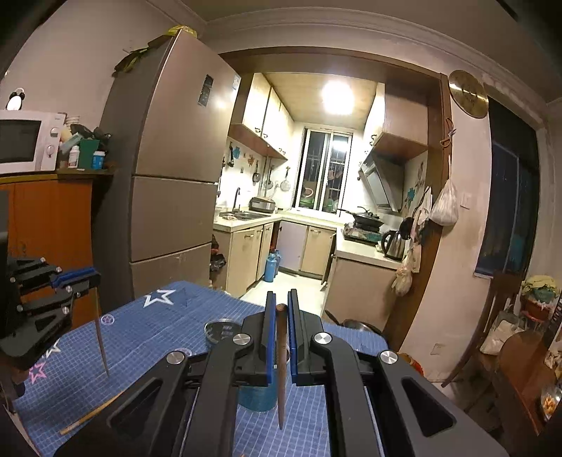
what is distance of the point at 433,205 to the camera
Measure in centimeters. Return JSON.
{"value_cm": 97.4}
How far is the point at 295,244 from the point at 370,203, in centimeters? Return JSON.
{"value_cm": 129.3}
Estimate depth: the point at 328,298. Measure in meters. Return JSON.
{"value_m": 1.540}
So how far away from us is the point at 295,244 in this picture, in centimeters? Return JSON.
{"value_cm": 304.8}
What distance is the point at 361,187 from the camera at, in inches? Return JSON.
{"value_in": 122.3}
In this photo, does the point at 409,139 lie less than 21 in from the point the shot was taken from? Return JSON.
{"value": false}
